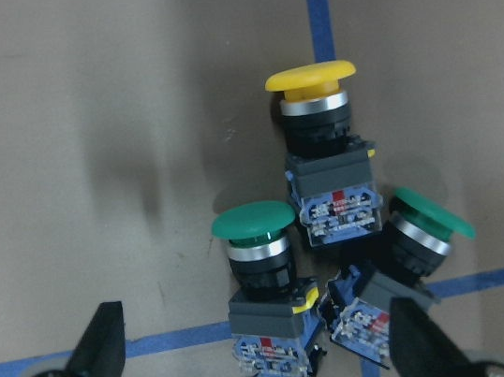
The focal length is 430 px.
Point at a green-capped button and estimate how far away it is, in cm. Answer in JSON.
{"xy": [427, 215], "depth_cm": 18.7}
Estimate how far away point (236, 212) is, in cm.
20.2
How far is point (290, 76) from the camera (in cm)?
18.1
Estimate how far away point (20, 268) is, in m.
0.215
